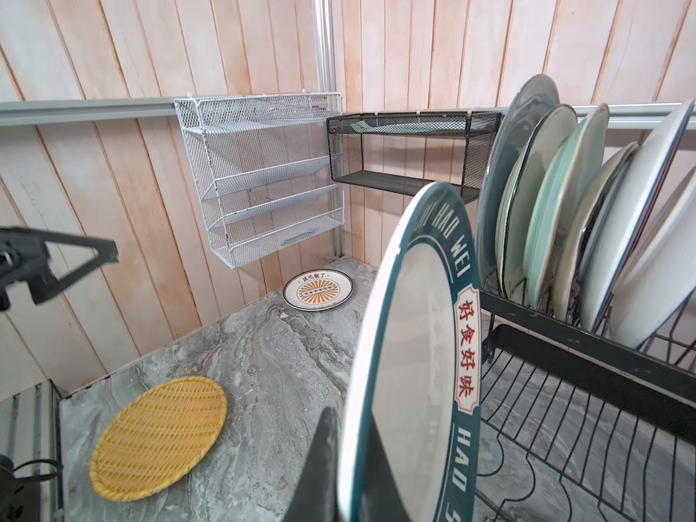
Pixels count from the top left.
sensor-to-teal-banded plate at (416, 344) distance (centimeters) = 14.5
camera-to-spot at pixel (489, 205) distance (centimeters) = 24.3
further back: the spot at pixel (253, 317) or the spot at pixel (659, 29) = spot at pixel (253, 317)
